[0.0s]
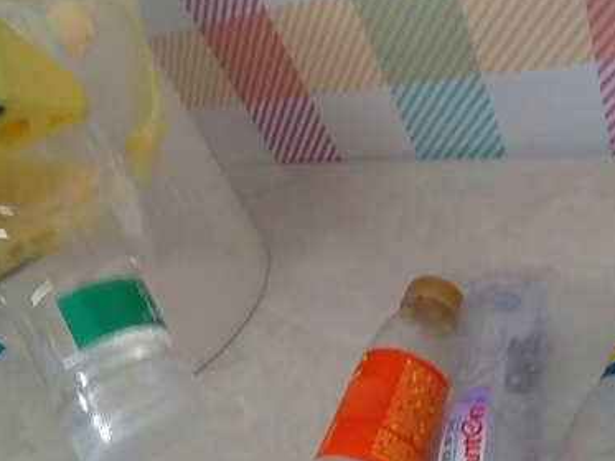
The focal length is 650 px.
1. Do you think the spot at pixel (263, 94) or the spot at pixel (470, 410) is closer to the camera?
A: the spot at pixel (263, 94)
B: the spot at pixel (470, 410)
B
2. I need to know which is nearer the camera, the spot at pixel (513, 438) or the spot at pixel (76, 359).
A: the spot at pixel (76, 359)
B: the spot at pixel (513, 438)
A
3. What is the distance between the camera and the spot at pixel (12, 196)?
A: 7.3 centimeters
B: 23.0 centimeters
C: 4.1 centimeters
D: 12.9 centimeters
B
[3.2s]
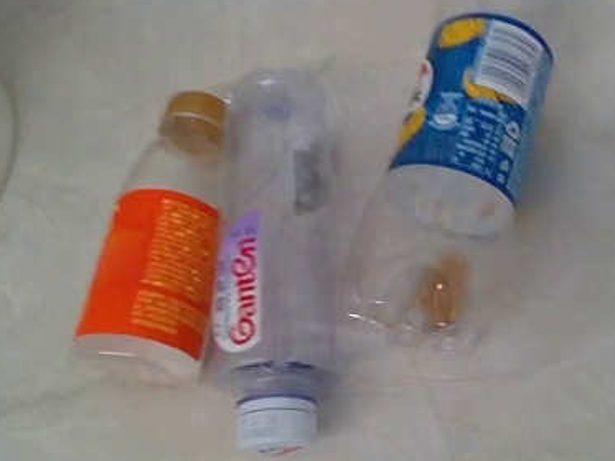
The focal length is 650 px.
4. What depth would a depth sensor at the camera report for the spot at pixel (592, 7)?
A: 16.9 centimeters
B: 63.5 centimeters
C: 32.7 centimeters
C
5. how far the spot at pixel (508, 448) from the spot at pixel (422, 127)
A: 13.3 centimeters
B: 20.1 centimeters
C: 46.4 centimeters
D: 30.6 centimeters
A
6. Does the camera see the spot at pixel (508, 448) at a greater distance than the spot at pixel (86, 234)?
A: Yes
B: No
B
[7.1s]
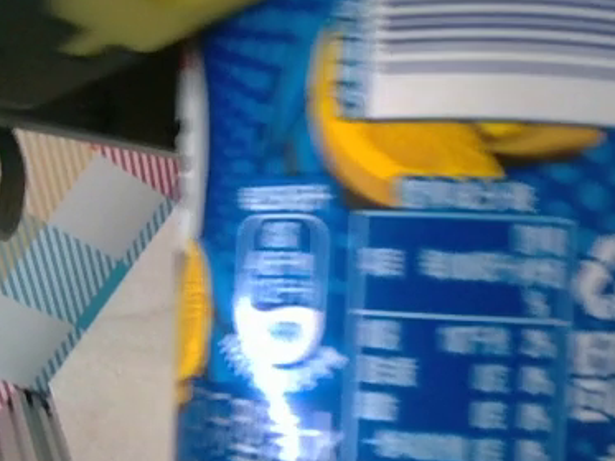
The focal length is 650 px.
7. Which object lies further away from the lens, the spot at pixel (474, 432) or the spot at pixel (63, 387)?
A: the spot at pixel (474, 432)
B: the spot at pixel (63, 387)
B
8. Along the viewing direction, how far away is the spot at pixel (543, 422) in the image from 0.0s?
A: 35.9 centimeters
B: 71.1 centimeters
A
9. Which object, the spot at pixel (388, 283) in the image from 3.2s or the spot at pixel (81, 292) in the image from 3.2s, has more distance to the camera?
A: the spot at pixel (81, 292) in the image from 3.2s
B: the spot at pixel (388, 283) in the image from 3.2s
A
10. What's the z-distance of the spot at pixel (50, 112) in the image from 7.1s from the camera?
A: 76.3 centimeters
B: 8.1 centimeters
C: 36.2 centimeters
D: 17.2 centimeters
B
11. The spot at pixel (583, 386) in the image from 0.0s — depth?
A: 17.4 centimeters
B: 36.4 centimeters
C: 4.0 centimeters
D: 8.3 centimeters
B
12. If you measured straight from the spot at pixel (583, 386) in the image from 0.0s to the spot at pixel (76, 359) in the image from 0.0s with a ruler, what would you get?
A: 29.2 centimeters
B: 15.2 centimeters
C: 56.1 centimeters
A
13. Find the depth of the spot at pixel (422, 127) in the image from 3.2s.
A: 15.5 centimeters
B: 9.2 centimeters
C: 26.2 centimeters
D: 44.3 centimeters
C
